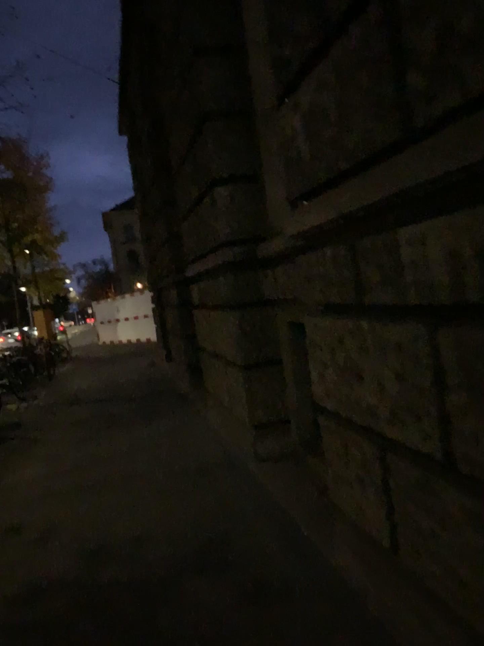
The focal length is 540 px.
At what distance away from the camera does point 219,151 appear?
4297 millimetres

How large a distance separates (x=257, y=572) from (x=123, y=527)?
1221 mm

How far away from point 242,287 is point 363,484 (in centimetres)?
242

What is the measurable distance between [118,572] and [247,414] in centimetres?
172

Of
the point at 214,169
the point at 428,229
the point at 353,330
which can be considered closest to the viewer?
the point at 428,229

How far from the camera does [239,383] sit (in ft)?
14.7

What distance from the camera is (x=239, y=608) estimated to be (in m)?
2.50

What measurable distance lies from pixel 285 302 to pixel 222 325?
1.02m

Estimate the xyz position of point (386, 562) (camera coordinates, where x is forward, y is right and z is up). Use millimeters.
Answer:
(2230, 599, -1020)

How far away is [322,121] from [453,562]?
5.37 ft

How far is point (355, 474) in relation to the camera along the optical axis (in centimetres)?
238

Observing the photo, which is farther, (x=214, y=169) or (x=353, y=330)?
(x=214, y=169)

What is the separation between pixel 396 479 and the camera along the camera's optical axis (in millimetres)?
2014

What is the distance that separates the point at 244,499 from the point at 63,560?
1.21 metres

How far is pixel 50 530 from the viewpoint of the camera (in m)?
3.77

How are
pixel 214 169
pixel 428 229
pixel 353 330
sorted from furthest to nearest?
pixel 214 169 > pixel 353 330 > pixel 428 229

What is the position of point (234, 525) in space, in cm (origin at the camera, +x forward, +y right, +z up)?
(336, -4, -130)

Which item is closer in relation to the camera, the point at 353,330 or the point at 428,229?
the point at 428,229

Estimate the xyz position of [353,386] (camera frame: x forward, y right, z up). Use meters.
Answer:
(2.28, 0.47, -0.30)

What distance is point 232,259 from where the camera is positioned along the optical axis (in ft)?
14.8

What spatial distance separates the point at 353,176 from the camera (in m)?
1.96

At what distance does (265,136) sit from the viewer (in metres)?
4.38
